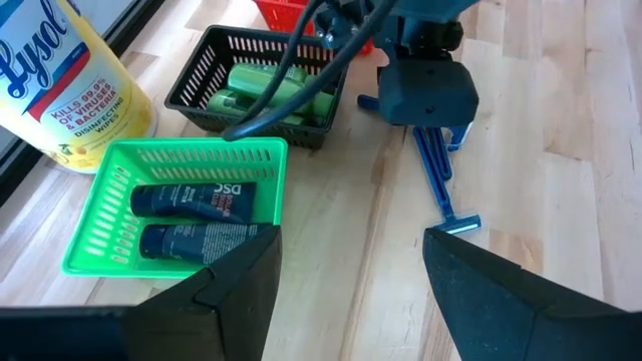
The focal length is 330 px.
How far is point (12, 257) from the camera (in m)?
0.292
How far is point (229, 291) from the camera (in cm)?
6.4
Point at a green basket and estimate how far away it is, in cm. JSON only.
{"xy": [202, 159], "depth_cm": 28.9}
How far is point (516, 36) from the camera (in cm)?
37.6
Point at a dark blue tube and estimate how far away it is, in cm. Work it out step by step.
Location: (219, 202)
Edges: (130, 203), (253, 203)
Size in the image = 253 - 130 = 123 px
Actual size ≈ 10.5 cm
Depth = focal length × actual size / size in the image = 330 × 10.5 / 123 = 28.2 cm
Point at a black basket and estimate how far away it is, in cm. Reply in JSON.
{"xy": [231, 45], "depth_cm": 34.9}
